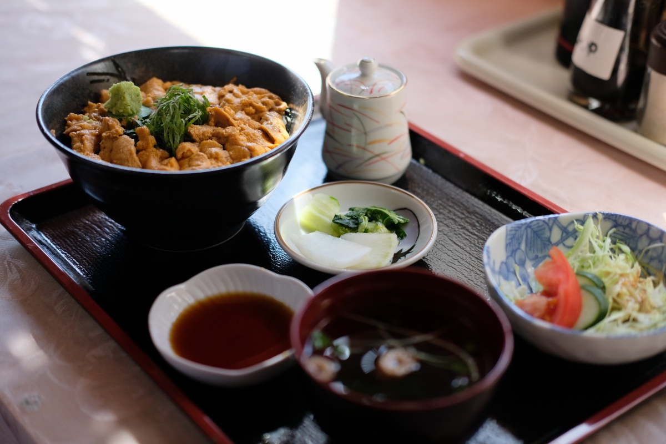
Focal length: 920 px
Q: Give me the width of the large black donburi bowl located at x=176, y=192, please. No need to be exact. Spell it out.
A: Fifteen centimetres.
Q: How long is the white ceramic teapot located at x=365, y=121? No need to be exact. Spell it out.
A: Eight centimetres.
Q: 2.8 centimetres: is the white ceramic teapot located at x=365, y=121 wider than that? Answer yes or no.
A: Yes.
Q: Sanity check: how long is the teapot lid really? No need to be exact. Spell it out.
A: Five centimetres.
